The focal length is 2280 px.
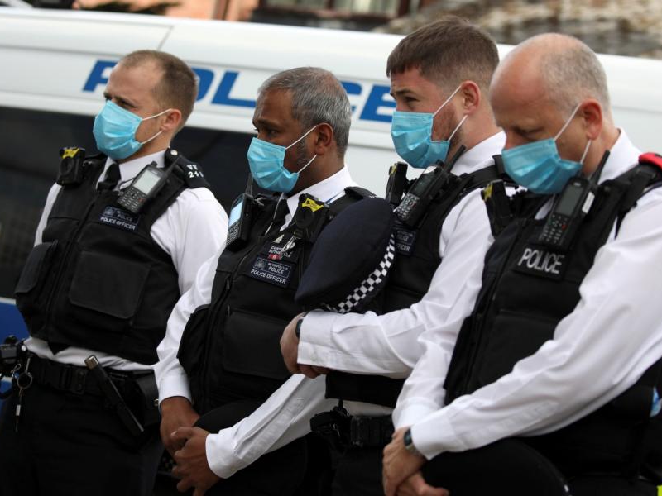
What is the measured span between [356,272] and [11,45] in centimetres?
518

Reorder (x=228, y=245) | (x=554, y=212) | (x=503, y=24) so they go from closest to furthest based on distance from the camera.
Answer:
(x=554, y=212), (x=228, y=245), (x=503, y=24)

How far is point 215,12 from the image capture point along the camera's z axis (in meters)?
32.5

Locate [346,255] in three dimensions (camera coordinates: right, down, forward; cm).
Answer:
(4, 2, 561)

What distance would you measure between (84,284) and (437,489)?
312cm

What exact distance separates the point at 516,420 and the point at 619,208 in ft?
1.67

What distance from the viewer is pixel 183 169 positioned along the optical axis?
26.1ft

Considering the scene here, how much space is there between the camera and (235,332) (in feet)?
21.2

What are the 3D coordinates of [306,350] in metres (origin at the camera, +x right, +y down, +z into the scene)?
(-0.06, 0.26, 5.72)

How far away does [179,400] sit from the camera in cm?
677

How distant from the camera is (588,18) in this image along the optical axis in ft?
80.0

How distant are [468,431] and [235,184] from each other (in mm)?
5052

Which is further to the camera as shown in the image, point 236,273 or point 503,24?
point 503,24

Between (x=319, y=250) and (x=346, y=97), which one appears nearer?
(x=319, y=250)

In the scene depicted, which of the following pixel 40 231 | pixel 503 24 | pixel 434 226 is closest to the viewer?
pixel 434 226

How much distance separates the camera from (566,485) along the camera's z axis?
15.0 feet

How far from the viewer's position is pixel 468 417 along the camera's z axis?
4.70 metres

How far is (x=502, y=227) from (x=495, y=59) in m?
1.19

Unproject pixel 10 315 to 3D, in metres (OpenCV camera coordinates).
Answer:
(-1.41, 0.30, 10.00)

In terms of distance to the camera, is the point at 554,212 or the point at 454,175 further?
the point at 454,175

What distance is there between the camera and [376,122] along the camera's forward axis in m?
9.20

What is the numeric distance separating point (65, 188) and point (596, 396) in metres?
3.95

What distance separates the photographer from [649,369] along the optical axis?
186 inches
